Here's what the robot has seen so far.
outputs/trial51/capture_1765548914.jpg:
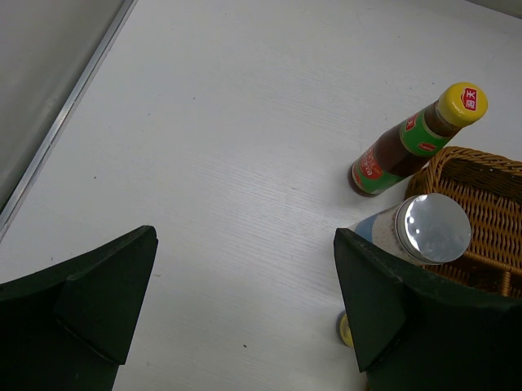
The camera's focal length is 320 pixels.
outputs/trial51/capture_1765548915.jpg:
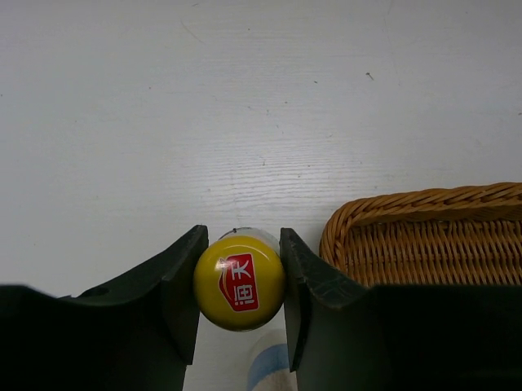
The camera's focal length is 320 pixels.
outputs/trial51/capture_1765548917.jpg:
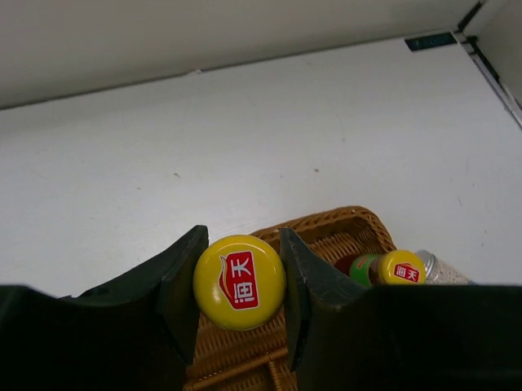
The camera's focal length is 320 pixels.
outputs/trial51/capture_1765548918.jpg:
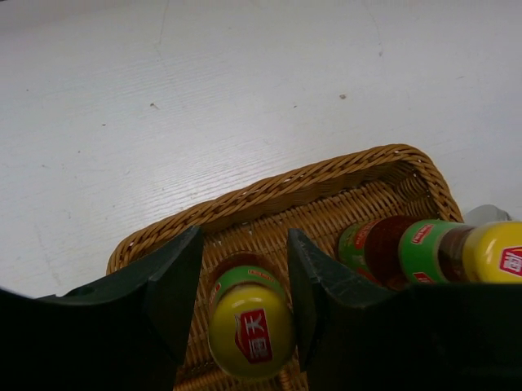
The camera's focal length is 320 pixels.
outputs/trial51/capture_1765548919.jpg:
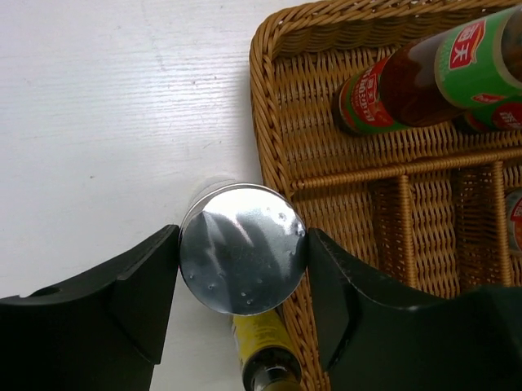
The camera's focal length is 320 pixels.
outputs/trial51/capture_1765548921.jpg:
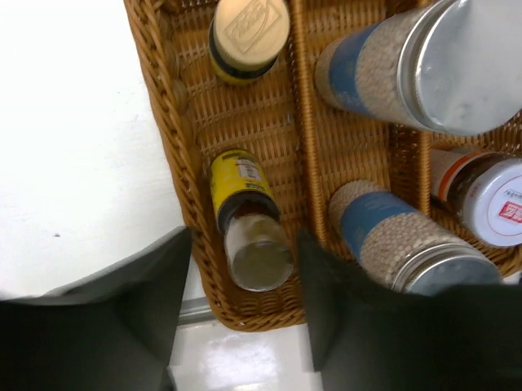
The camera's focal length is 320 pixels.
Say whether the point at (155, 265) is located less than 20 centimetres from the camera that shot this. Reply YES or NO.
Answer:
YES
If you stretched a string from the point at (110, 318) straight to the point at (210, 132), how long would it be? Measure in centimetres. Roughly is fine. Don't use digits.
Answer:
Twenty-two centimetres
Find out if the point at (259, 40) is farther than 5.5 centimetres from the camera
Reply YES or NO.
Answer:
YES
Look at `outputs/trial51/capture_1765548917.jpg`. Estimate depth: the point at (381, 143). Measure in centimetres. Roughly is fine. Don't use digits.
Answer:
Fifty-one centimetres
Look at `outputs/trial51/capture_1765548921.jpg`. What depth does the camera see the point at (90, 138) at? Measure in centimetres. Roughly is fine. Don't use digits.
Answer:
Twenty-eight centimetres
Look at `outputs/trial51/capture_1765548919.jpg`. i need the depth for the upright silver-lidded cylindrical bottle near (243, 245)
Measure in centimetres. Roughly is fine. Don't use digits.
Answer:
Fourteen centimetres
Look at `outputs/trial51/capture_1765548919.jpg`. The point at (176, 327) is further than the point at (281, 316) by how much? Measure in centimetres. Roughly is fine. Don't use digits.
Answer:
Four centimetres
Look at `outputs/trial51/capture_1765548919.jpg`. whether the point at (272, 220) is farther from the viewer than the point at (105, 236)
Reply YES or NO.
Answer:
NO
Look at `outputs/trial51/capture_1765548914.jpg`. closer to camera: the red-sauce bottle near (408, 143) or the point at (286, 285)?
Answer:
The red-sauce bottle near (408, 143)
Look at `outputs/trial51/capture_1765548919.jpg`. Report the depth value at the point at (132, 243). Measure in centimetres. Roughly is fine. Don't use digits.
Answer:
Twenty-seven centimetres
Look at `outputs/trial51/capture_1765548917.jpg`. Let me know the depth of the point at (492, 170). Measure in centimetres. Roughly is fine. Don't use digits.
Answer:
Fifty-two centimetres
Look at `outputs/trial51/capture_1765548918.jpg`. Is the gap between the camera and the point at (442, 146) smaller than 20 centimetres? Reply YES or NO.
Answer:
NO
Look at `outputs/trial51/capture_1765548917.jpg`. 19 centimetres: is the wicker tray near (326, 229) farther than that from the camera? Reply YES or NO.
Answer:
YES
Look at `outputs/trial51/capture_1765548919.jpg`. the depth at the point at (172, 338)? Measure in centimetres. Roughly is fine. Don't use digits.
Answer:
Twenty-nine centimetres
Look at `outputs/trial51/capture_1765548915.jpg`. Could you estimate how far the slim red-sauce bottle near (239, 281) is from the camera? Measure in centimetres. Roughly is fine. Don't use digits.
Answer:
Eleven centimetres
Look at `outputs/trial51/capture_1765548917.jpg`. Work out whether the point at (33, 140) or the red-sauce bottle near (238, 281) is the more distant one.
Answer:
The point at (33, 140)
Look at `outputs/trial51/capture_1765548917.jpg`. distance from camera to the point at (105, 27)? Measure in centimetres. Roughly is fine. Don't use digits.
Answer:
Forty-two centimetres
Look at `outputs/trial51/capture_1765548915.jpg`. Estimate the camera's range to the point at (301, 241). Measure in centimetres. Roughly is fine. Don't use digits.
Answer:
Twelve centimetres
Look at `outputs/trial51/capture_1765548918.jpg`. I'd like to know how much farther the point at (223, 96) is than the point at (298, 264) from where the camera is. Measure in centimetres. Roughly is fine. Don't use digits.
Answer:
Twenty-four centimetres
